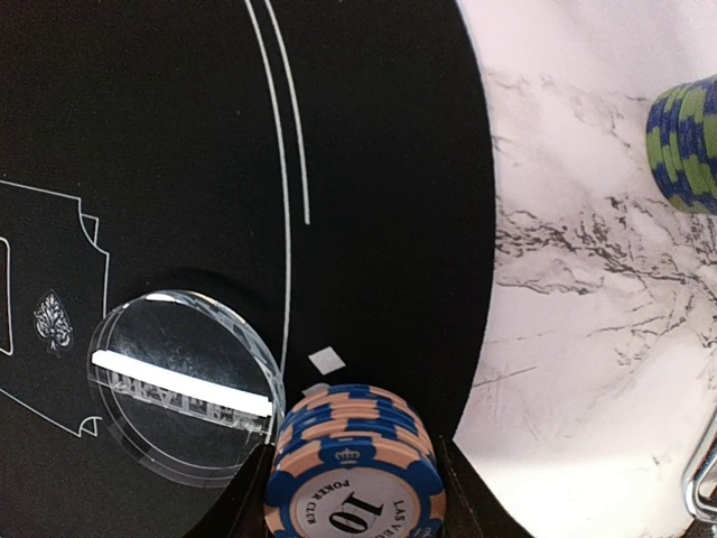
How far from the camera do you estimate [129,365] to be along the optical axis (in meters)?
0.10

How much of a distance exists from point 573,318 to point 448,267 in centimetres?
4.1

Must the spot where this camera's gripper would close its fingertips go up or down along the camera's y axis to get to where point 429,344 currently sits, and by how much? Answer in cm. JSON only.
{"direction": "up", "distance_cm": 3.2}

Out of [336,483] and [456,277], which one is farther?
[456,277]

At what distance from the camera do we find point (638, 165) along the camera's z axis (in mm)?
87

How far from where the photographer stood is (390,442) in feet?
0.23

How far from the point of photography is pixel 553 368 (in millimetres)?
98

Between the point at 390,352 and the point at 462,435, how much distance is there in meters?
0.04

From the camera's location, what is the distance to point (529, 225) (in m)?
0.09

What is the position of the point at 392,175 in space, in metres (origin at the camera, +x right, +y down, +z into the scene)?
(0.010, -0.022, 0.090)

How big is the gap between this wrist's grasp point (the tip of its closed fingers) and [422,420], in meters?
0.02

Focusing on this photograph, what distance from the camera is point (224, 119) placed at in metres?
0.09

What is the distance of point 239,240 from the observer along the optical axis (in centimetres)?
9.4

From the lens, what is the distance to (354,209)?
0.09 m

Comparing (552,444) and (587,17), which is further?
(552,444)

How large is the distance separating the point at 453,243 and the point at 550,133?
0.132ft

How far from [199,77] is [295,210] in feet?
0.14

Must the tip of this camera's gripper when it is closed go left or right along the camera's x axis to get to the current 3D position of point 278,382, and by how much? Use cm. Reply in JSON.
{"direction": "left", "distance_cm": 2.0}

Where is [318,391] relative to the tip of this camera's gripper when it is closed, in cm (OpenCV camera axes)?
(-0.9, -1.8, 0.6)

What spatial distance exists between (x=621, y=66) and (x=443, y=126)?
61 mm

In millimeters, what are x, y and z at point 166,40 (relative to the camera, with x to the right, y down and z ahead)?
(-51, -62, 86)

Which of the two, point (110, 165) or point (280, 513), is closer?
point (280, 513)

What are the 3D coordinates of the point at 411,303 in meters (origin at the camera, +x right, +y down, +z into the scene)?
(0.015, 0.009, 0.094)

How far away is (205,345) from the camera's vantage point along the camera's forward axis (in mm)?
94

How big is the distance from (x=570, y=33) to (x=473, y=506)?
0.391 ft
